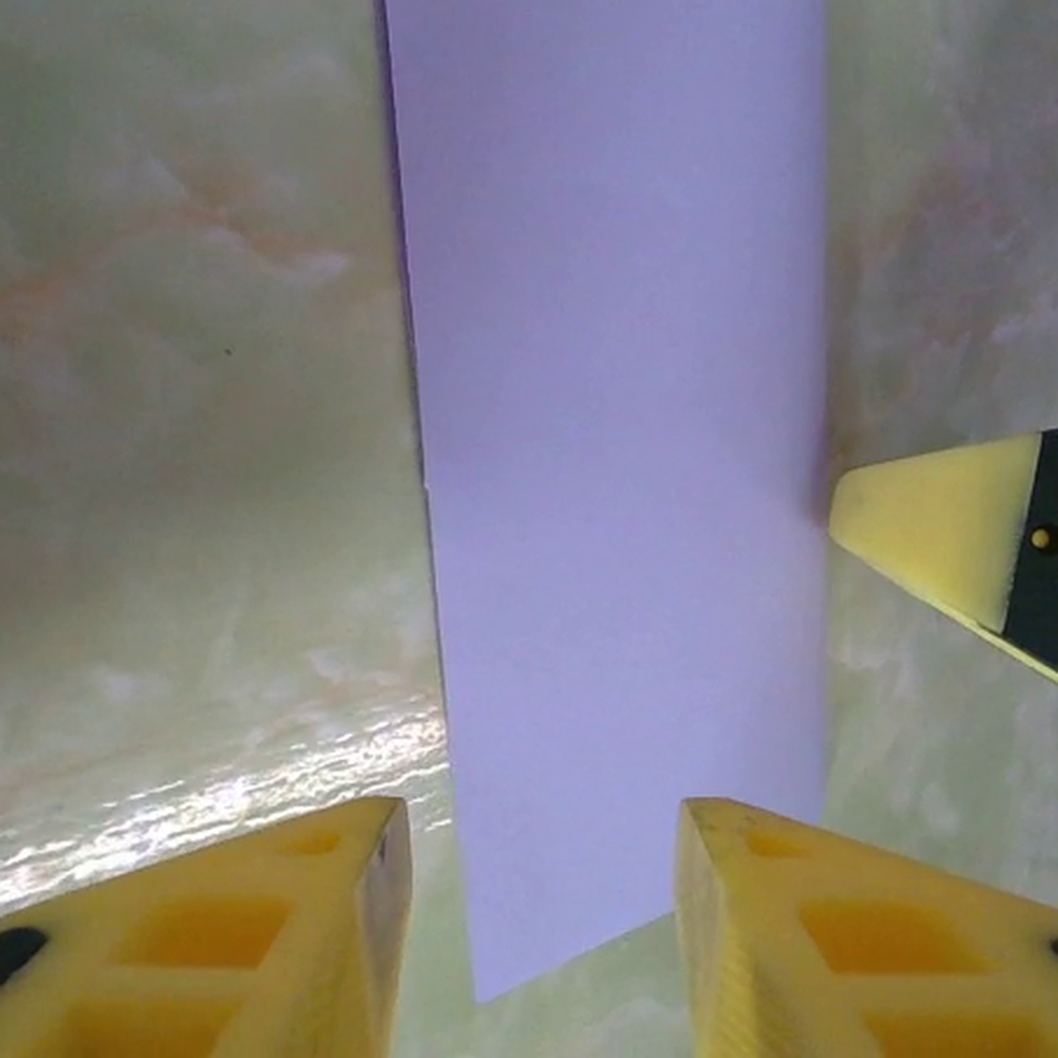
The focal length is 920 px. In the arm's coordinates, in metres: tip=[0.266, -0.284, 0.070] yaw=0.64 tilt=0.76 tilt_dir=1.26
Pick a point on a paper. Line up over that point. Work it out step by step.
Paper: pixel (625, 406)
Going straight down, the gripper lands at: (316, 662)
Offset right in the image ~ 0.061 m
Offset up in the image ~ 0.039 m
Image right, in the arm's axes = (cos(yaw), sin(yaw)) = (cos(0.64), sin(0.64)) = (0.802, 0.597)
Image up, in the arm's axes = (-sin(yaw), cos(yaw)) = (-0.597, 0.802)
Move = offset right * image right + offset up * image up = 0.061 * (0.802, 0.597) + 0.039 * (-0.597, 0.802) = (0.026, 0.068) m
New position = tip + move = (0.266, -0.284) + (0.026, 0.068) = (0.292, -0.216) m
Distance to move = sqrt(0.026**2 + 0.068**2) = 0.073 m
Lined up before the move (within 0.02 m)? 0.073 >= 0.02, so no
